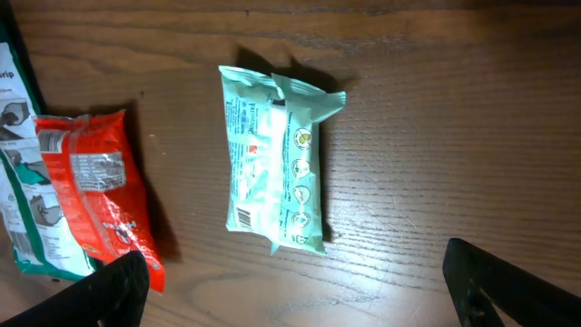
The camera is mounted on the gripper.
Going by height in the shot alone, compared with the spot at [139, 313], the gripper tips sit higher.
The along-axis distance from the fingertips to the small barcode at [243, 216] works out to 0.108m.
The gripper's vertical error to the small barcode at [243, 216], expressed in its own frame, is 0.055m down.
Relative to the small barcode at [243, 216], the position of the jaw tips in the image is lower.
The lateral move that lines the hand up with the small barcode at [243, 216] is 0.033m left.
